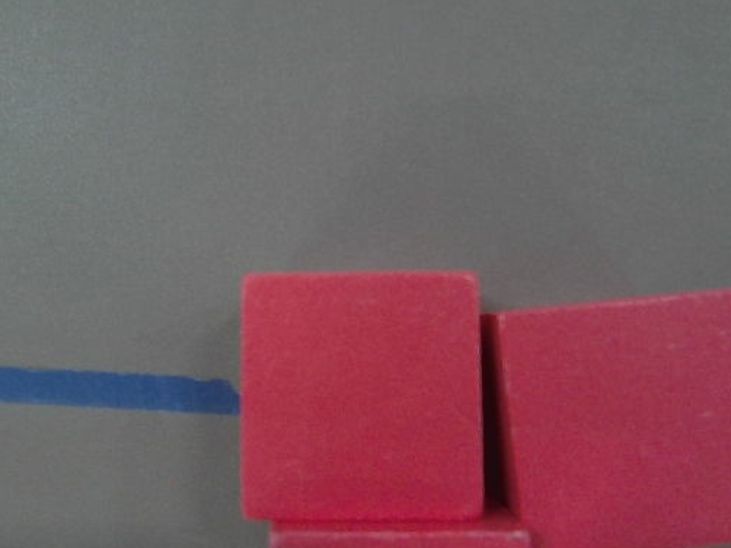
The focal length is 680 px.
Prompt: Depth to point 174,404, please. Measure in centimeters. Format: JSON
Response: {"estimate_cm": 19.0}

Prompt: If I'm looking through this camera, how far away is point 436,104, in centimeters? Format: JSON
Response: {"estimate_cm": 19.5}

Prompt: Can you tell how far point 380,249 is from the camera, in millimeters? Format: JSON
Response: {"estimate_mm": 193}

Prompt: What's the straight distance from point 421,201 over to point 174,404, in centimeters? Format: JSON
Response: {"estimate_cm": 9.1}

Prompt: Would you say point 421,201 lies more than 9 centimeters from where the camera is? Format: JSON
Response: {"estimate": true}

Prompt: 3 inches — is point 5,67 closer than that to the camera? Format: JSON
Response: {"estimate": false}

